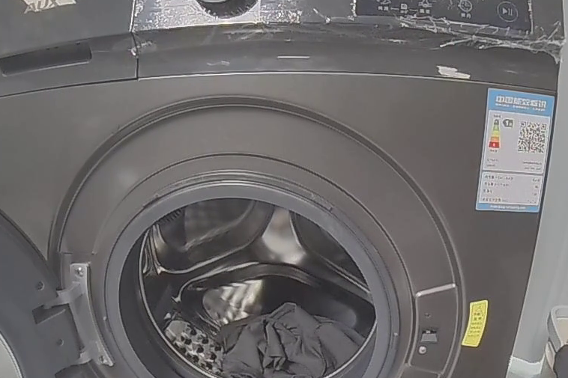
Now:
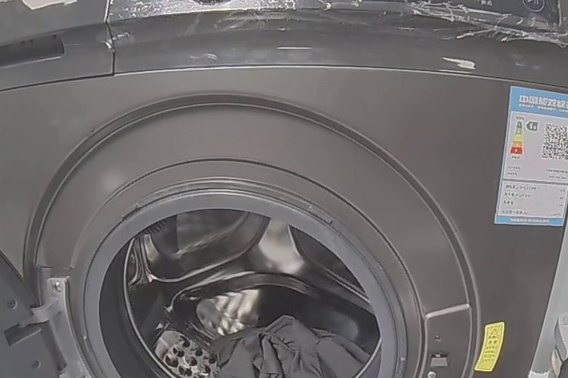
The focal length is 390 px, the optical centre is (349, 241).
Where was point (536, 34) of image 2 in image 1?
[511, 41]
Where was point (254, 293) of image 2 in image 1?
[258, 284]
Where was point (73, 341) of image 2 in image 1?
[92, 323]
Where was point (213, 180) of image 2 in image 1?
[226, 173]
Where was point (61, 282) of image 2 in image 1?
[82, 267]
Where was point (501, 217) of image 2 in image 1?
[482, 204]
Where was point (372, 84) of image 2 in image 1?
[366, 88]
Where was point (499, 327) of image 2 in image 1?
[483, 305]
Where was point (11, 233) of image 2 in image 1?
[37, 222]
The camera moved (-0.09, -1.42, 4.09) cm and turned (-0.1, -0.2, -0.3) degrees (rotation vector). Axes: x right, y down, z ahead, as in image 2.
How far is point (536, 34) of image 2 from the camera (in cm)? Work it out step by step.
Same point in image 1: (511, 41)
Lens distortion: too large to triangulate
Depth ≈ 25.2 cm
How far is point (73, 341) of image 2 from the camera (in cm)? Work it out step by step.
Same point in image 1: (92, 323)
Lens distortion: too large to triangulate
Depth ≈ 35.7 cm
